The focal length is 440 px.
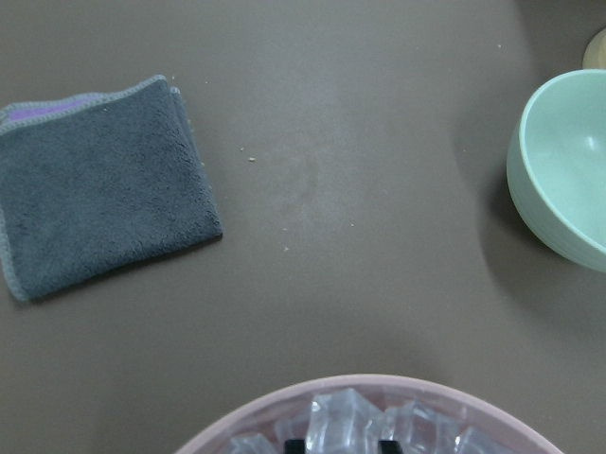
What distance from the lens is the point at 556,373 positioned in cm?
26.1

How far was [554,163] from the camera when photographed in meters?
0.301

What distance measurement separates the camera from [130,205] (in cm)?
26.9

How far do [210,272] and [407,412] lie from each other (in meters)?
0.145

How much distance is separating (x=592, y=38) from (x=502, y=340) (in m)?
0.278

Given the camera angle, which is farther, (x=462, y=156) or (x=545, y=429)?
(x=462, y=156)

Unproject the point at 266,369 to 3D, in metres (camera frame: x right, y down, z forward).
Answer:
(-0.021, 0.082, 0.249)

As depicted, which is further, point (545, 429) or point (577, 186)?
point (577, 186)

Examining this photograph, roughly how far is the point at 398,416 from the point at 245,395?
104 millimetres

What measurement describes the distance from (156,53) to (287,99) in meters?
0.104

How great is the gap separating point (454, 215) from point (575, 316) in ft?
0.317

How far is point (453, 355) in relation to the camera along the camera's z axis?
26.0 cm

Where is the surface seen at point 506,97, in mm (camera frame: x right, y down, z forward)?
(155, -98, 335)

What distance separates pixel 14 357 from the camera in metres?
0.241

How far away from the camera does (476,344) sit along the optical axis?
0.864 ft

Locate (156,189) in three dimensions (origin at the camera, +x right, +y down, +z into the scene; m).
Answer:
(-0.092, -0.023, 0.274)

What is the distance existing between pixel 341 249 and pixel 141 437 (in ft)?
0.506

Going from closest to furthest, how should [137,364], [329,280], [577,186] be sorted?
[137,364] → [329,280] → [577,186]

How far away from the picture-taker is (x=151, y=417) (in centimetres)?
23.6

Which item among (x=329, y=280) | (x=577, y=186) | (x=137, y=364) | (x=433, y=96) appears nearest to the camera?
(x=137, y=364)

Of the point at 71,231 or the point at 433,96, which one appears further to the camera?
the point at 433,96

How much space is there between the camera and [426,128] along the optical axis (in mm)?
319

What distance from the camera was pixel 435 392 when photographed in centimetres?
16.3
